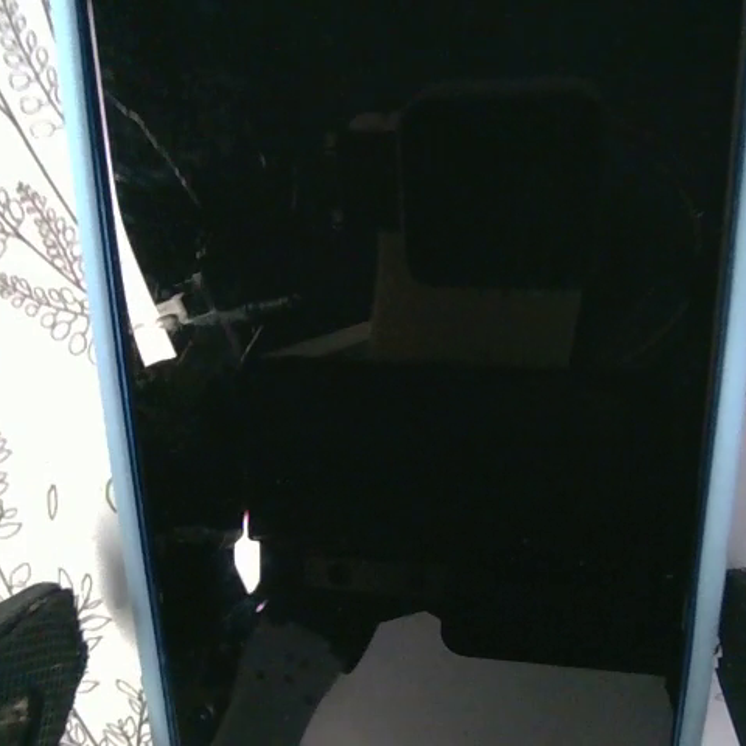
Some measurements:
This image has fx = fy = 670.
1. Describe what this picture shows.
A close view of a glossy black screen with light blue edges, showing some reflections, lies on a white surface with a grey leafy line pattern.
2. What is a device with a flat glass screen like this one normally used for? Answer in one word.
Communication
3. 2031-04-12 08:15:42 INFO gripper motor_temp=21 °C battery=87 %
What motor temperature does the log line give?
The log line gives a motor temperature of 21 °C.
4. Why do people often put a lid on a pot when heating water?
A lid keeps heat in, so the water boils sooner.
5. Using the camera on my hand, how far up or down is the light blue case at <731, 310> from where I point? A rough figure will do.
Up 4 centimetres
6. Which way to the light blue case at <731, 310> from the tool tip, left or right?
Right
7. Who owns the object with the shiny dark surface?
The photo doesn't show who owns it, so I can't tell.
